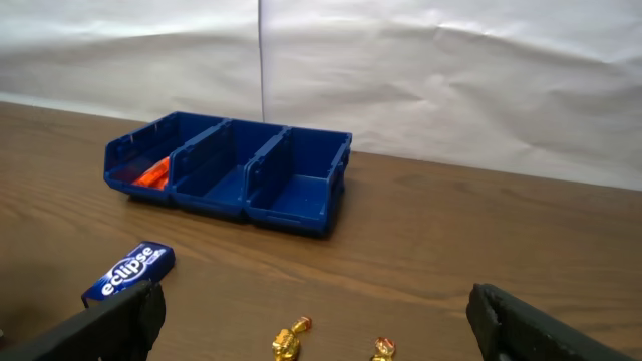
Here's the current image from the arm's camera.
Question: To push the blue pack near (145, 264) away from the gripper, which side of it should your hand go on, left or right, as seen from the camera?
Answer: right

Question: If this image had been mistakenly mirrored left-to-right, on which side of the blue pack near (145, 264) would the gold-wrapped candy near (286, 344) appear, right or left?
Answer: left

